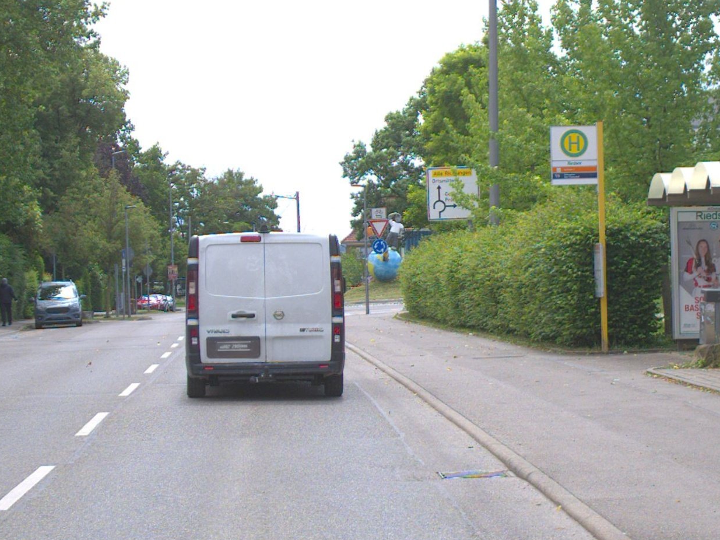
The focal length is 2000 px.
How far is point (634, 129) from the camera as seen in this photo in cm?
3528

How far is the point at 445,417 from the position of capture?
2056 cm

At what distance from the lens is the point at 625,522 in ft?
38.2

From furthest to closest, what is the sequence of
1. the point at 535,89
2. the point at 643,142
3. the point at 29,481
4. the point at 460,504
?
1. the point at 535,89
2. the point at 643,142
3. the point at 29,481
4. the point at 460,504

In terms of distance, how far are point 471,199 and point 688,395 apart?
35.4 metres

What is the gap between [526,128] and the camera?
4616 cm

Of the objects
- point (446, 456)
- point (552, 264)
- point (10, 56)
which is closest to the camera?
point (446, 456)

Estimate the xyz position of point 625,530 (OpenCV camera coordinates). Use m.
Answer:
(1.50, 1.46, 11.30)

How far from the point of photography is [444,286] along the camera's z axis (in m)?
55.0

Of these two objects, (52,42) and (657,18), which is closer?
(657,18)

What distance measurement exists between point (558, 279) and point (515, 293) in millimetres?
7936

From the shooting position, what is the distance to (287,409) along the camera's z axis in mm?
21671

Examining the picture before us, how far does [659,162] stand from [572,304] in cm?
506

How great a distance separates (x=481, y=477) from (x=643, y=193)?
2122cm

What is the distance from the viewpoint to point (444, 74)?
2563 inches

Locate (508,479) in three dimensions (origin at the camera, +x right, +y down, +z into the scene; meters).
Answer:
(1.10, 1.54, 14.82)

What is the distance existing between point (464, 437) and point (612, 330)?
13780 mm

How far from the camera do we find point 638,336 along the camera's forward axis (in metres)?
31.6

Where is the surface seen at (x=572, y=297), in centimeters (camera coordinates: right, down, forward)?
(342, 45, 3226)

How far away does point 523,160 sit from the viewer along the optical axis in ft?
170

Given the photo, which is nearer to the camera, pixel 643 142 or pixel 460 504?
pixel 460 504

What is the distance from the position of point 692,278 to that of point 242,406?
10737mm

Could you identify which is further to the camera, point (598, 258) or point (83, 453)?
point (598, 258)
